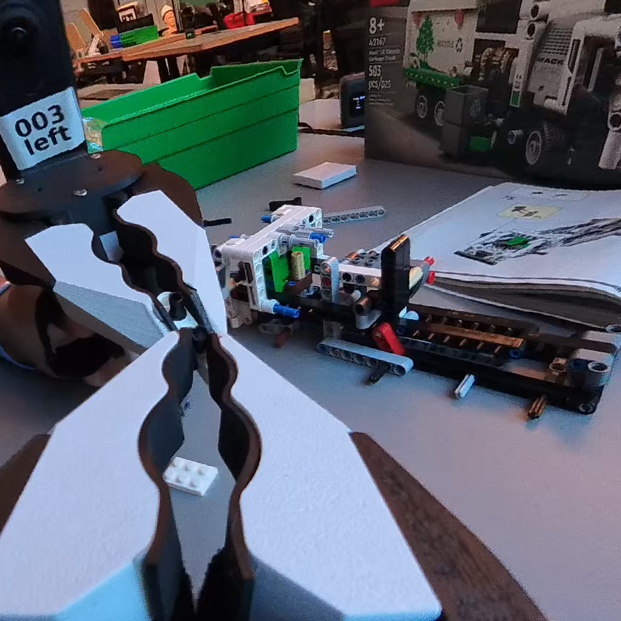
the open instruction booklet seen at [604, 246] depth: 33.1 cm
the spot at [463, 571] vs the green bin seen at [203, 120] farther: The green bin seen at [203, 120]
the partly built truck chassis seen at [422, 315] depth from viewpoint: 29.5 cm
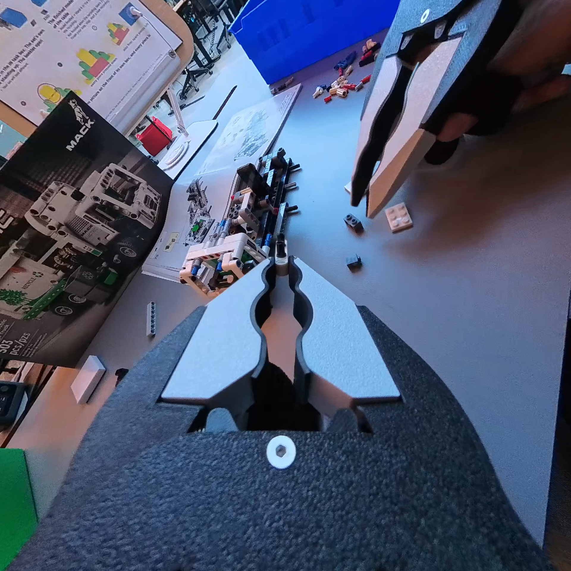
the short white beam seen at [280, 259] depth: 13.7 cm
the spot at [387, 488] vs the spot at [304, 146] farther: The spot at [304, 146]
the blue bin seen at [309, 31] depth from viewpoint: 37.7 cm
